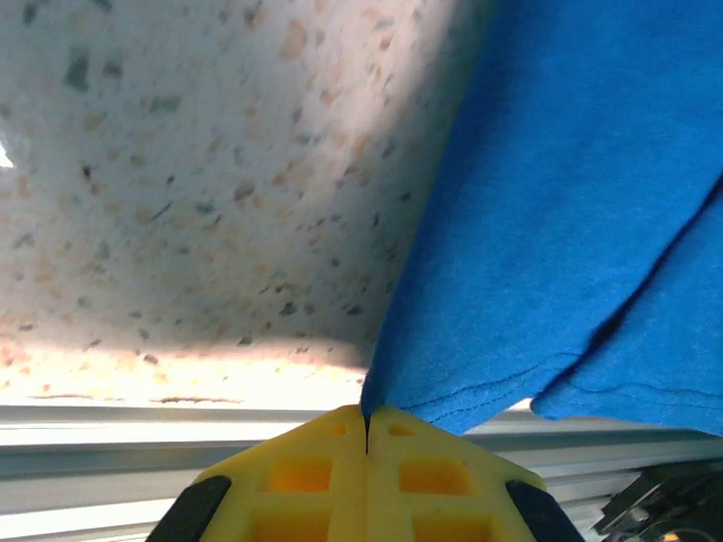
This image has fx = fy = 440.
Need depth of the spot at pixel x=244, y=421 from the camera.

~128 millimetres

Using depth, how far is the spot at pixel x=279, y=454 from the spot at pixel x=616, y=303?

~106 millimetres

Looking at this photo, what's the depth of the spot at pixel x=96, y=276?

~79 millimetres

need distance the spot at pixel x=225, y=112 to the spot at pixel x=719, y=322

~177 millimetres

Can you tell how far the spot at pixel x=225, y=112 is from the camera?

~70 millimetres

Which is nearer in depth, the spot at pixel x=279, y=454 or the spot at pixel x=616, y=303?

The spot at pixel x=279, y=454

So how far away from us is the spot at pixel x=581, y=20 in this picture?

~75 millimetres

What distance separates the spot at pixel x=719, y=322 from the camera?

~155 millimetres

